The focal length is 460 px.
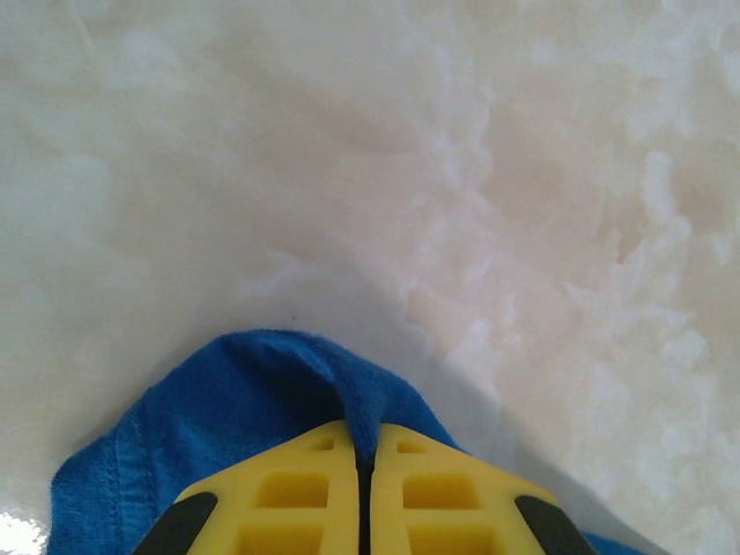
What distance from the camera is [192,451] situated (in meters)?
0.104

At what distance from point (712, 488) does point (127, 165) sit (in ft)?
0.763

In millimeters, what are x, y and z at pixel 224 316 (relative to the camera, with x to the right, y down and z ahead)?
(-34, 9, 114)

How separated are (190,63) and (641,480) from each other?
0.650ft

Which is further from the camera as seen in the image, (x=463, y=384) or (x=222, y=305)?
(x=463, y=384)

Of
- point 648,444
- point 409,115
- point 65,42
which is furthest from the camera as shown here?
point 648,444

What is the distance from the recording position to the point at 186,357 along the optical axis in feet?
0.367

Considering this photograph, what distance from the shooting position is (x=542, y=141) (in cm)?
14.0

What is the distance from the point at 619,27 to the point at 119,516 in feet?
0.647

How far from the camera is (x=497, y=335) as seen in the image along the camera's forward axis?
140mm

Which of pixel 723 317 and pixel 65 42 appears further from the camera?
pixel 723 317

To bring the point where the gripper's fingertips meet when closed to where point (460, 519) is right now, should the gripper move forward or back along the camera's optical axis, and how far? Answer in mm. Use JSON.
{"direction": "back", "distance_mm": 35}

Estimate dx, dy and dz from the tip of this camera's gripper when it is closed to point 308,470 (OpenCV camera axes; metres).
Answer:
(-0.009, -0.004, -0.022)

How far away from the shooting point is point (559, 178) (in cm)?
14.3

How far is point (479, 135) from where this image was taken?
0.132 m

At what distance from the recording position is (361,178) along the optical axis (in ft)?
0.401

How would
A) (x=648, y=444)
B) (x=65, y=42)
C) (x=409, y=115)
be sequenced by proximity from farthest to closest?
1. (x=648, y=444)
2. (x=409, y=115)
3. (x=65, y=42)

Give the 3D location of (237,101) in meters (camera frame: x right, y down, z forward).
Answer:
(-0.031, -0.044, 0.111)

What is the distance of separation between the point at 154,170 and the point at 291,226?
0.035 m

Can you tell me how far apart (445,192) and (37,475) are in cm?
12.4

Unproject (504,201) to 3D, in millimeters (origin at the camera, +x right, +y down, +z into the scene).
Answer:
(43, -24, 137)

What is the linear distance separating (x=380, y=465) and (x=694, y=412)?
159 mm

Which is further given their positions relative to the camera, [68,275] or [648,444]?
[648,444]

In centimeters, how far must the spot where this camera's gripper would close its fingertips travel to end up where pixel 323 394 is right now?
1.8

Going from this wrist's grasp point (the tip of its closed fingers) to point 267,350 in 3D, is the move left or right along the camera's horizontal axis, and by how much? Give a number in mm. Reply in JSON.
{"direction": "left", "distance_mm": 24}

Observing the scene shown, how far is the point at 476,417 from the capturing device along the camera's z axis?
14.0 cm

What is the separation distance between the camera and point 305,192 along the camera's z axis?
118mm
